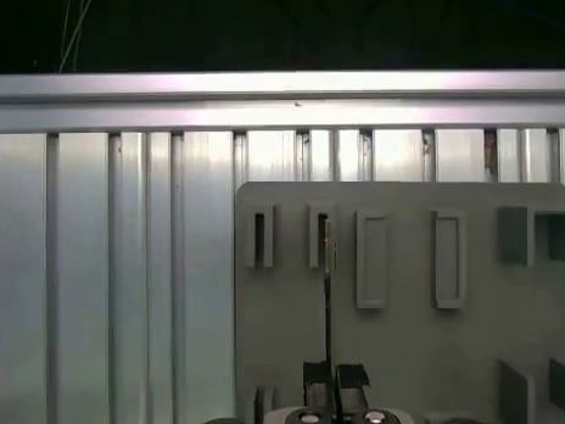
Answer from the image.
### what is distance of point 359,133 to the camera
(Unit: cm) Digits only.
30.5

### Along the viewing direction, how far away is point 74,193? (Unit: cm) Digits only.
31.0

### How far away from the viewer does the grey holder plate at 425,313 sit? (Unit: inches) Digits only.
11.6

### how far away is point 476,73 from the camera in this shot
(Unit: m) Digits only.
0.300

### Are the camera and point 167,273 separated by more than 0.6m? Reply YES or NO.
NO

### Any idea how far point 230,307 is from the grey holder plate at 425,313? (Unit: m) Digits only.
0.120

